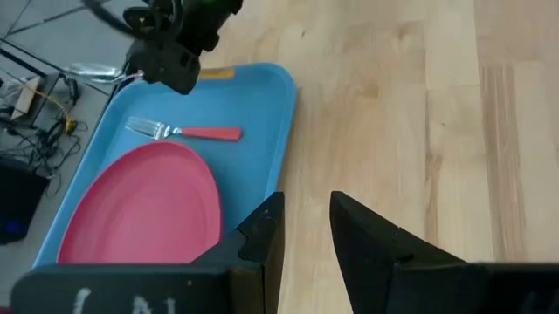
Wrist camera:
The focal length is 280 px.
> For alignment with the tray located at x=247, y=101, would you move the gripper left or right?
left
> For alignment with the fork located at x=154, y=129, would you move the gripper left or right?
left
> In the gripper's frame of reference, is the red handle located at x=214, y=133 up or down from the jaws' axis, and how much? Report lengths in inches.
1.6 in down
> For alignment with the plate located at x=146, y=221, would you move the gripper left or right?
left
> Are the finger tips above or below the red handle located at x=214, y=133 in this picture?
below
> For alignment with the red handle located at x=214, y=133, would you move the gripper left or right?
left
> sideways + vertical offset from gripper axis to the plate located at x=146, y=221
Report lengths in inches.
7.4 in left, then 5.7 in down
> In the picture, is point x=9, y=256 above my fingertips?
no
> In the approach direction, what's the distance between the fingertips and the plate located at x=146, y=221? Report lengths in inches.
8.7 in
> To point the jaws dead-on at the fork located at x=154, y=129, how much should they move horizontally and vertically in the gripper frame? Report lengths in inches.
8.3 in left, then 2.0 in down
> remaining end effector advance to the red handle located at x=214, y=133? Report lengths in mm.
267 mm
